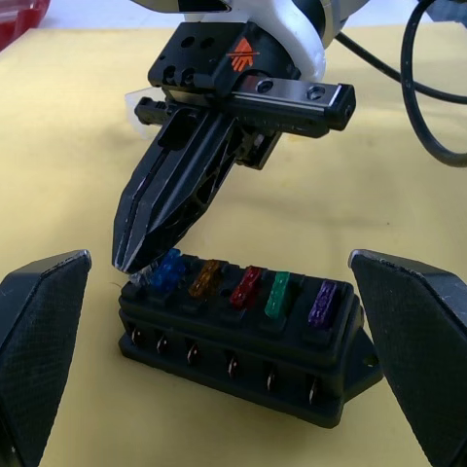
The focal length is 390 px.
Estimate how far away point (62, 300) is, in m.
0.083
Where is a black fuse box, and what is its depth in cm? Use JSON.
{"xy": [292, 367], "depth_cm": 13.1}
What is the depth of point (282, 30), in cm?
15.0
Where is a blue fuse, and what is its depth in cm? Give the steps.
Location: (163, 281)
Edge pixels: (158, 290), (180, 255)
Size in pixels = sqrt((180 - 158)^2 + (290 - 255)^2) = 41 px
Actual size: about 1.7 cm
Distance from the camera = focal length * actual size / size in pixels = 390 * 1.7 / 41 = 16.2 cm
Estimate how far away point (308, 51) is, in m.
0.155
